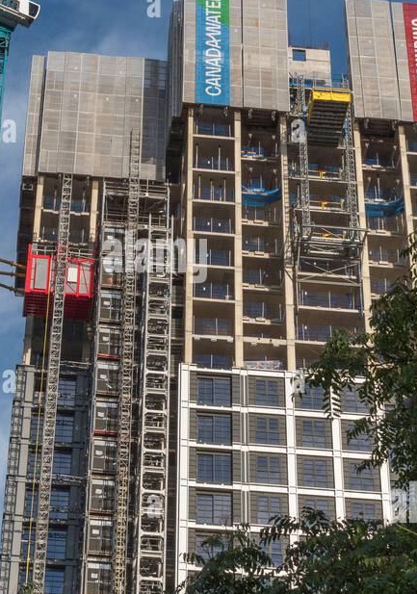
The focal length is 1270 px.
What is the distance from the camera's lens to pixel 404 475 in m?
22.9

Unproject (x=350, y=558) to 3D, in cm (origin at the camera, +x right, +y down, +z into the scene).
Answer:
(242, 449, 2187)

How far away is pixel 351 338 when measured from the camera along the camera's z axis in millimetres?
24178

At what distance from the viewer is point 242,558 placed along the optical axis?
26.4 meters

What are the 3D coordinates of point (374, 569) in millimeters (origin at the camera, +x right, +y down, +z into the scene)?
(2776, 4578, 21444)

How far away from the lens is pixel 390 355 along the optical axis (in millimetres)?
23783

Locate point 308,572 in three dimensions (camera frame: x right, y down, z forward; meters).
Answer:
(1.86, 5.13, 23.73)

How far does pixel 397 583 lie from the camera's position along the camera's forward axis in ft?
59.8

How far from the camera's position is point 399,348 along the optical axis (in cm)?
2314

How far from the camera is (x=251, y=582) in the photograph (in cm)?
2674

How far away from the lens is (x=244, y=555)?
86.5 ft

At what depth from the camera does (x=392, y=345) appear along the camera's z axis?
23.1 meters
